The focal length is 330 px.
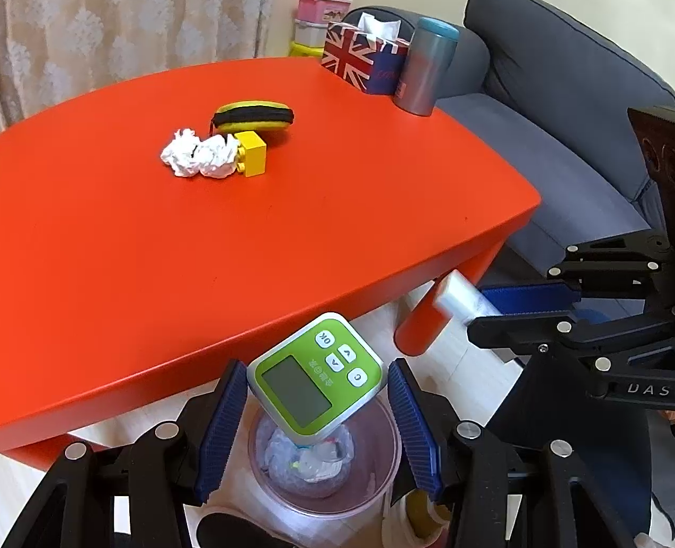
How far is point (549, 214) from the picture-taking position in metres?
0.518

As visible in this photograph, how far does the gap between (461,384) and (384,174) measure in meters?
0.603

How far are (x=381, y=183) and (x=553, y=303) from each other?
21.0 cm

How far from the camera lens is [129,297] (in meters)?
0.183

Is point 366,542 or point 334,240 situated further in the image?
point 366,542

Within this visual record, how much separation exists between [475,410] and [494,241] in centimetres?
52.4

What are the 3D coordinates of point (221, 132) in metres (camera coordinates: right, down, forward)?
(-0.111, -0.139, 0.281)

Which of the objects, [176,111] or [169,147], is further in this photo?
[176,111]

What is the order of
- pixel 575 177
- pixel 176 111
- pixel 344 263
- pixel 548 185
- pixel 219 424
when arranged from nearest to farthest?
pixel 219 424, pixel 344 263, pixel 176 111, pixel 548 185, pixel 575 177

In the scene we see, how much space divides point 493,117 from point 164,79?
0.750 m

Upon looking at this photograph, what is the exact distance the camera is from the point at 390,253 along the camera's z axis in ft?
0.836

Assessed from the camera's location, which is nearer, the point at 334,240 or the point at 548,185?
the point at 334,240

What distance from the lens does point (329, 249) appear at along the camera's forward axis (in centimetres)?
24.4

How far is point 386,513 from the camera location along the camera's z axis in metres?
0.487

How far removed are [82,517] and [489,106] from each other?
1054 millimetres

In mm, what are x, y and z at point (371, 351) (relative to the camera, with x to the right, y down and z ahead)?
(14, 31, 127)

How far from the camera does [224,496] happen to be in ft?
1.557

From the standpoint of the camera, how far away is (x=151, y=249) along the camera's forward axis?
210 millimetres

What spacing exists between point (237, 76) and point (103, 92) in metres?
0.231

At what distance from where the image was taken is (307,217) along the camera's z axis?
0.855 ft

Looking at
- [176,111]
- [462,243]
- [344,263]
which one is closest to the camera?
[344,263]

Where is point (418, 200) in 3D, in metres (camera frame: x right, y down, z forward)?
(0.080, -0.073, 0.310)

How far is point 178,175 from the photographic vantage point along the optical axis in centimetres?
26.2
